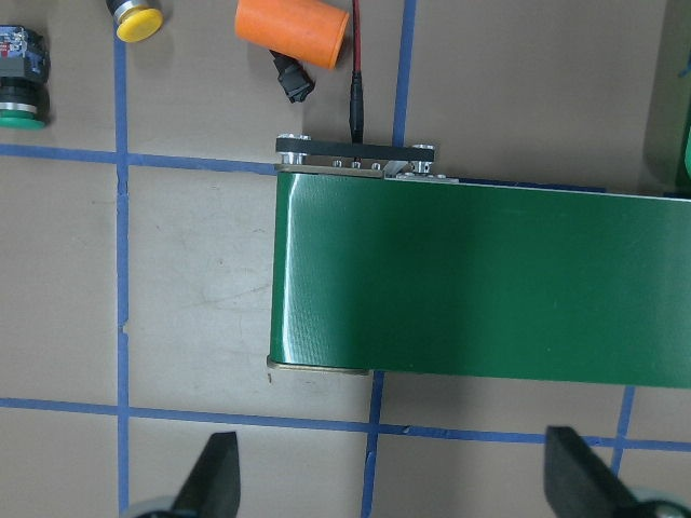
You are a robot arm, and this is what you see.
Which object has the greater depth, point column 382, row 342 or point column 71, row 242? point column 71, row 242
Who's farther from the camera here, point column 441, row 414 or point column 363, row 344? point column 441, row 414
What's the camera depth reading for point column 505, row 68 (centimetres)? Roughly is fine. Just the number. 42
Now find how far point column 505, row 68 is from point column 537, row 118. (Unit: centimetres) Roughly is fine. Just the number. 5
